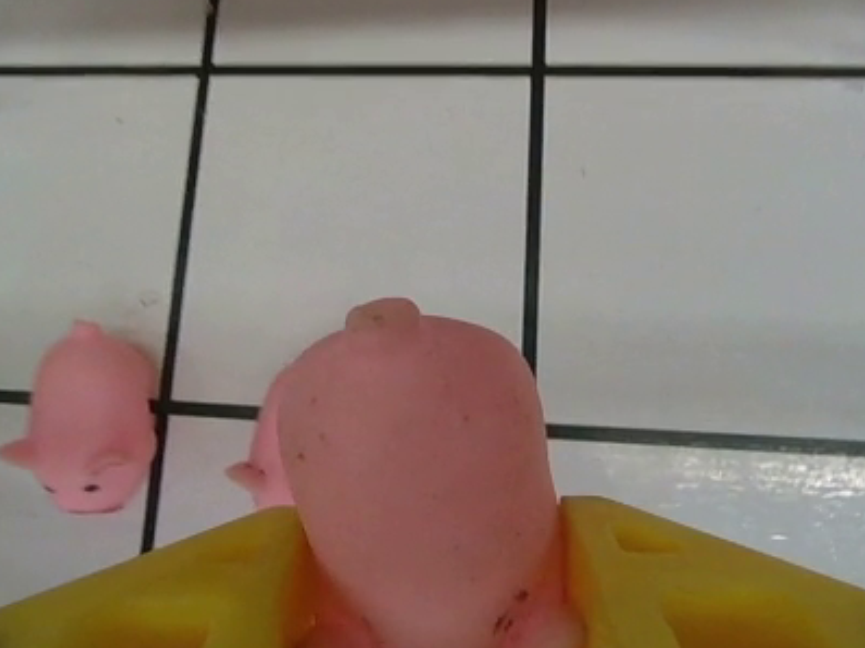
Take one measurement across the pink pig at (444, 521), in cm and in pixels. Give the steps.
Physical size ≈ 2.6 cm
Endpoints: (310, 545), (558, 502)
Size in pixels = √((558 - 310)² + (545 - 502)²) = 252 px
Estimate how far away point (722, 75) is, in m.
0.238
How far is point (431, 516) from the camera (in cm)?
7.9
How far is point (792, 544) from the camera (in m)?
0.209
